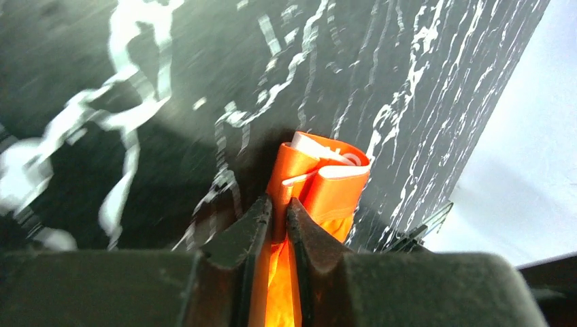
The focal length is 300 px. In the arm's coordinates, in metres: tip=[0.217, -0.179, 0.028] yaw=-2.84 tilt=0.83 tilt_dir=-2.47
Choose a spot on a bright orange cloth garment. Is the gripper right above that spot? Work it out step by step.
Bright orange cloth garment: at (321, 169)
Spot straight below the gripper: (257, 187)
Gap right in the picture ≈ 0.020 m
Gap up in the picture ≈ 0.014 m
Picture right, in the arm's axes = (cos(yaw), sin(yaw)) = (cos(-2.84), sin(-2.84)) = (-0.955, -0.297)
Picture up, in the arm's axes = (-sin(yaw), cos(yaw)) = (0.297, -0.955)
Move = gap right × picture right + gap up × picture up = 0.020 × (-0.955, -0.297) + 0.014 × (0.297, -0.955) = (-0.015, -0.019) m
Goal = tip + move = (0.217, -0.179) + (-0.015, -0.019) = (0.202, -0.198) m
Distance to move = √((-0.015)² + (-0.019)²) = 0.024 m
Lined up (within 0.02 m)? 0.024 ≥ 0.02, so no
